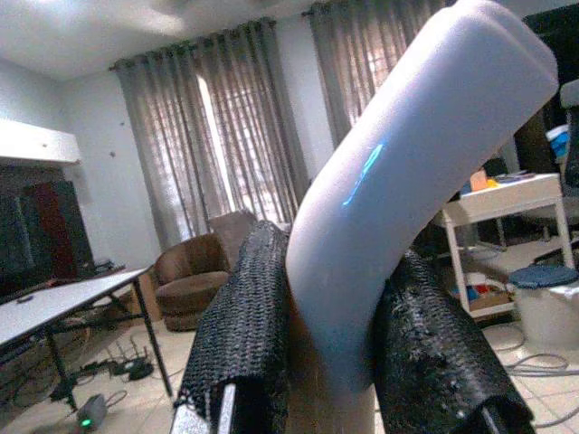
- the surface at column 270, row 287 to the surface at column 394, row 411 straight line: 3 centimeters
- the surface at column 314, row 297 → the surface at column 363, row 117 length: 3 centimeters
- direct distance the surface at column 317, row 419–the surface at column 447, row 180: 5 centimeters
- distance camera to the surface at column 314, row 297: 6 centimeters
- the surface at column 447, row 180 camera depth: 7 centimeters
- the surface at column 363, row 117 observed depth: 7 centimeters
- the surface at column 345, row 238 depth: 6 centimeters
